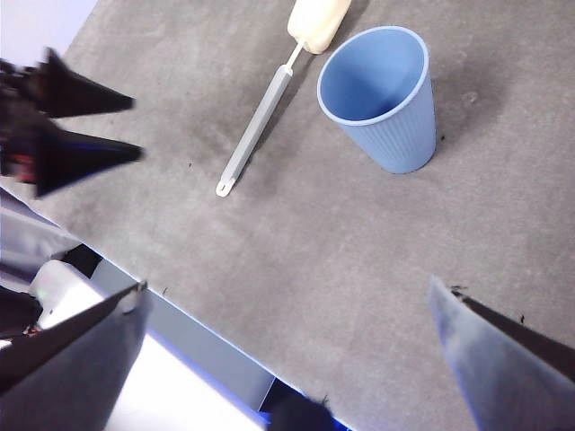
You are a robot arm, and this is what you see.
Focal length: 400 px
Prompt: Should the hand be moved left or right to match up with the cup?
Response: Right

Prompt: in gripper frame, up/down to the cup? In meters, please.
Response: 0.045 m up

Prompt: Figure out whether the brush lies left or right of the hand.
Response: Left

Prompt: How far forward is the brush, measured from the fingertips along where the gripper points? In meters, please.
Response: 0.356 m

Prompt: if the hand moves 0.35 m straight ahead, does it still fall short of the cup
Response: No

